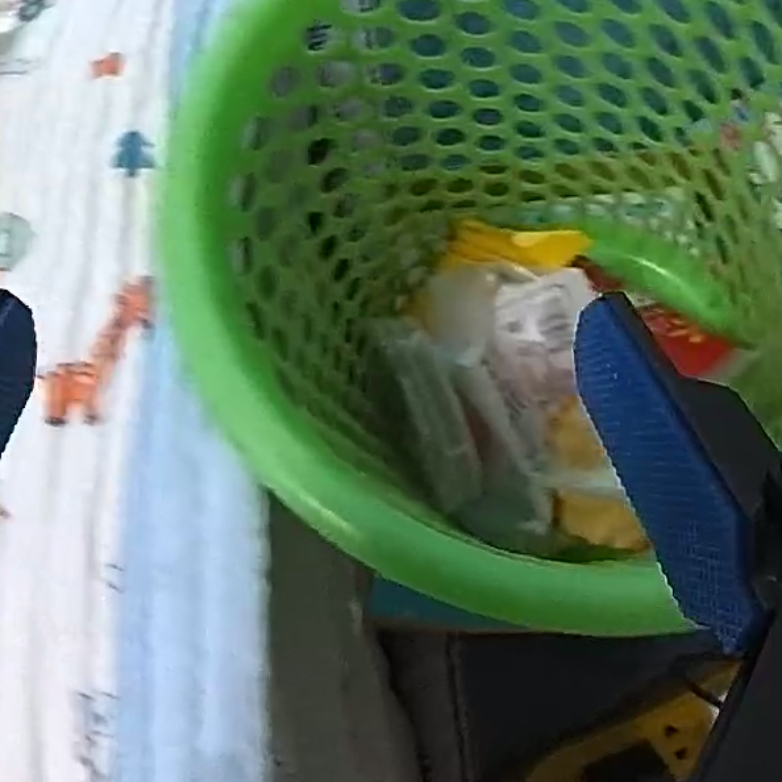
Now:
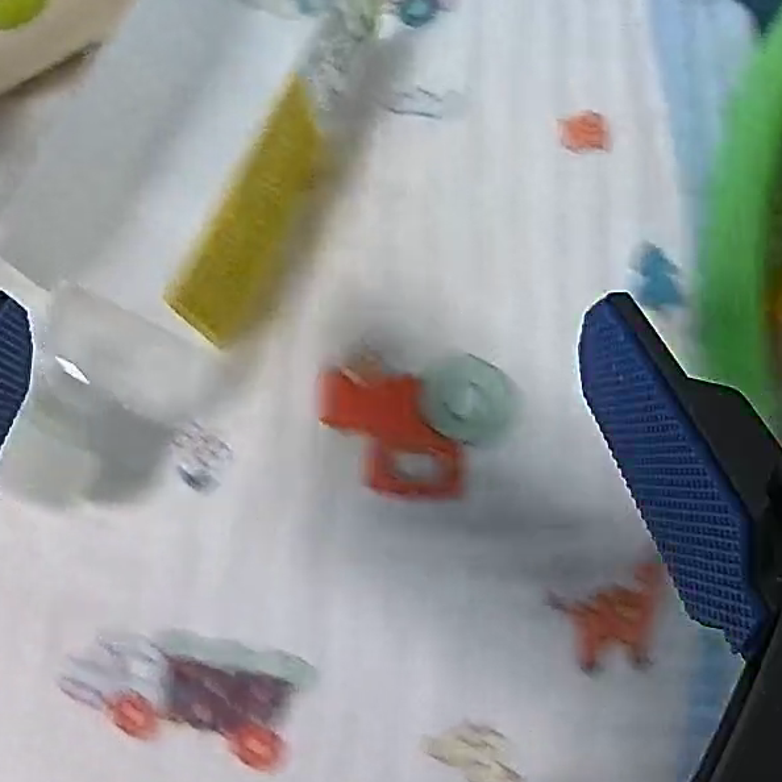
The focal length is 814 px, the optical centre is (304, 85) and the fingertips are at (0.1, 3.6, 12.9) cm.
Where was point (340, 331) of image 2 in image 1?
out of view
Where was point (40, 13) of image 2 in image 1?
out of view
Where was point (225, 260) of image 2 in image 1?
out of view
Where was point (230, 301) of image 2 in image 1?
out of view
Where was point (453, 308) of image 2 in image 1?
[3, 186]
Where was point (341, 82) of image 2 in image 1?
out of view
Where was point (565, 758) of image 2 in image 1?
[38, 497]
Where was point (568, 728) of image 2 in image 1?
[41, 472]
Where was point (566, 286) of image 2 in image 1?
[72, 163]
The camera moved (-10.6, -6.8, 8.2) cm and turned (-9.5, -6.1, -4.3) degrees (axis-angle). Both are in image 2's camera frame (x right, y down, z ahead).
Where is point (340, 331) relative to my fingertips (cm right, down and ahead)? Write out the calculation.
Same point in image 1: out of view, so can't triangulate
Estimated depth ≈ 18.5 cm
Right of the camera ≈ 0.8 cm
Down from the camera ≈ 5.8 cm
Offset = (right, down, depth) - fingertips = (0.8, 5.8, 18.5) - (0.1, 3.6, 12.9) = (0.7, 2.2, 5.6) cm
Between the fingers? no
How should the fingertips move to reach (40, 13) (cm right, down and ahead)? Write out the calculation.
Same point in image 1: out of view, so can't triangulate
Estimated depth ≈ 21.9 cm
Right of the camera ≈ -7.4 cm
Down from the camera ≈ -2.0 cm
Offset = (right, down, depth) - fingertips = (-7.4, -2.0, 21.9) - (0.1, 3.6, 12.9) = (-7.5, -5.6, 9.0) cm
Between the fingers? no
